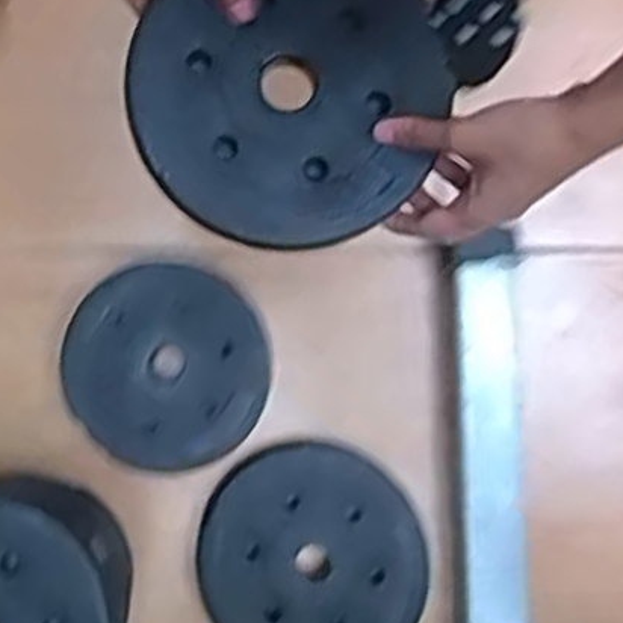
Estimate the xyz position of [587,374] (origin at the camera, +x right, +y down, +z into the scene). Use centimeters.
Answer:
(24.3, 5.1, 97.1)

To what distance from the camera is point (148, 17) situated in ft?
1.76

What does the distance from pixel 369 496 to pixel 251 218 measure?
44.7 cm

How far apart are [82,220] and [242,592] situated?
0.35 m

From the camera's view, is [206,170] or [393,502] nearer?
[206,170]

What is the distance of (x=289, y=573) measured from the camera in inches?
36.19

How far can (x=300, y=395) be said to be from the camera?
95.9 centimetres

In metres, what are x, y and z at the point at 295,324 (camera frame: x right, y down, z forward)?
(-0.016, 0.010, 0.970)

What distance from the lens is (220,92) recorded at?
0.54 m

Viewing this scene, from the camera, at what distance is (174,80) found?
21.32 inches

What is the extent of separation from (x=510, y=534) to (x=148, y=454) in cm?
30.4

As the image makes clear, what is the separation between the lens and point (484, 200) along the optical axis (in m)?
0.52

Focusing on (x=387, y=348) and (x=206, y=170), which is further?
(x=387, y=348)

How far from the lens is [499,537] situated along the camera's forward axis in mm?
899

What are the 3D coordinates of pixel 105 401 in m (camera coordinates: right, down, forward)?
(-0.175, 0.074, 0.872)

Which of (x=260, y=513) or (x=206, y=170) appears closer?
(x=206, y=170)

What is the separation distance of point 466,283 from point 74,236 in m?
0.35

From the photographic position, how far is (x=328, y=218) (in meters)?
0.55

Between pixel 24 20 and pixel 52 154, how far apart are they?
0.13 meters

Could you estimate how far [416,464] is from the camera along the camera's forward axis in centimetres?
94.8

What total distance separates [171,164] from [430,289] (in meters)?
0.48
